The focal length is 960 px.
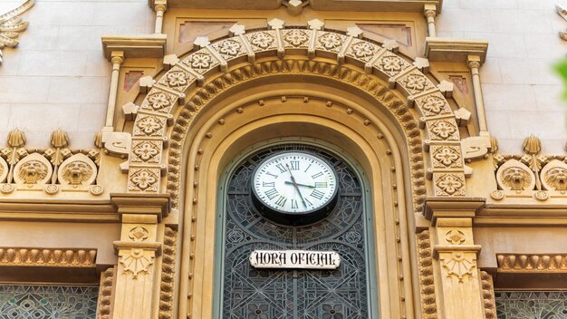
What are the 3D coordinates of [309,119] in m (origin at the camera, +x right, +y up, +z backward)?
(0.42, 0.65, -15.55)

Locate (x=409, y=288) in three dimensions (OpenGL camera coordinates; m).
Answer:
(1.75, -1.78, -13.34)

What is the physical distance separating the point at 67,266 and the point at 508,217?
20.2ft

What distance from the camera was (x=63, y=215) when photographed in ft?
43.9

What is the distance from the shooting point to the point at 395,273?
44.6ft

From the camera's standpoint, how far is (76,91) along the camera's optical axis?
14.9m

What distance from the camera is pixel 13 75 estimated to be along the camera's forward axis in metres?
15.1

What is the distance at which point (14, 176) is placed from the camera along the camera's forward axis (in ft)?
45.1

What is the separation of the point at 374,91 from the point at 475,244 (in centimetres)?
317

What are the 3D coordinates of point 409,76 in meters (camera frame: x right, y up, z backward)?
(1.96, 1.29, -14.99)

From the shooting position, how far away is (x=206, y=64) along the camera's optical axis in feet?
49.3

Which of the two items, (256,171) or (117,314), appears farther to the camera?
(256,171)

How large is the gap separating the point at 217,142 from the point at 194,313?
3.10 m

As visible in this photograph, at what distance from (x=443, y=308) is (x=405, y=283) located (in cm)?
99

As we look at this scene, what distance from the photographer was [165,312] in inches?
497

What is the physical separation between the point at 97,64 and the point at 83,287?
147 inches

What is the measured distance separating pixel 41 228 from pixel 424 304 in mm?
5338

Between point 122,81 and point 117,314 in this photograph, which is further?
point 122,81

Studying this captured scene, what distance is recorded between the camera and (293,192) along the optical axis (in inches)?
579

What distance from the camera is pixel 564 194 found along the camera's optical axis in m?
13.8
